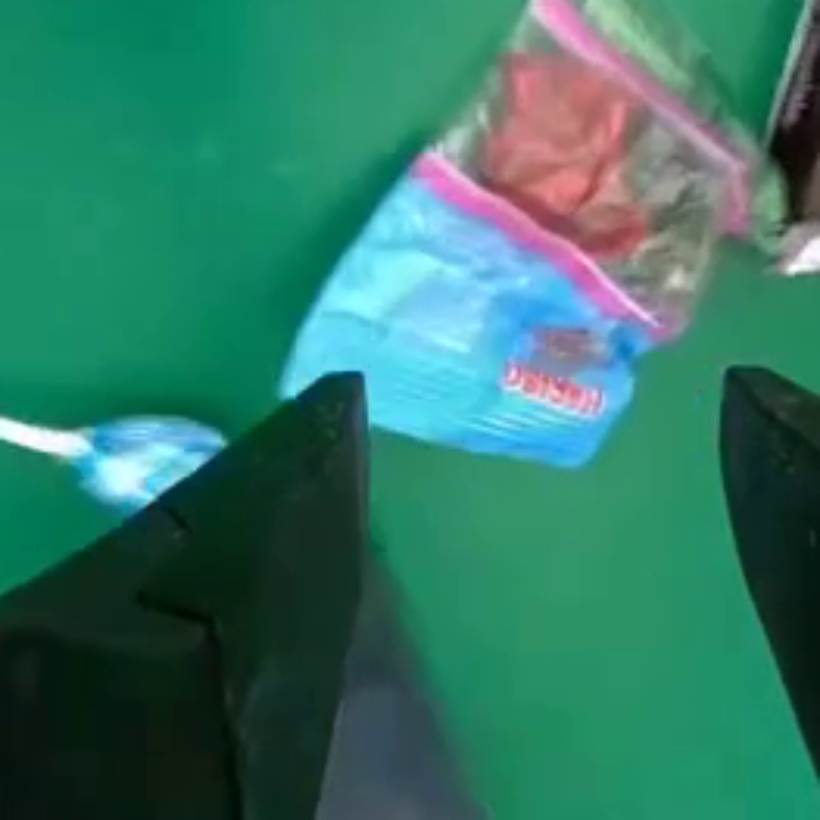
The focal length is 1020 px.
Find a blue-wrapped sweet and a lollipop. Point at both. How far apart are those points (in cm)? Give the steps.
Blue-wrapped sweet: pixel (494, 235), depth ≈ 17.8 cm
Lollipop: pixel (141, 456), depth ≈ 17.8 cm
Difference in the image plane ≈ 7.3 cm
Depth difference = 17.8 - 17.8 = 0.0 cm
Straight-line distance = sqrt(difference in the image plane^2 + depth difference^2) = sqrt(7.3^2 + 0.0^2) = 7.3 cm
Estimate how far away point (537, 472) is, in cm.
21.9
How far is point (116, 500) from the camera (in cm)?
18.0
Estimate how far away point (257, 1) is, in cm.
16.1
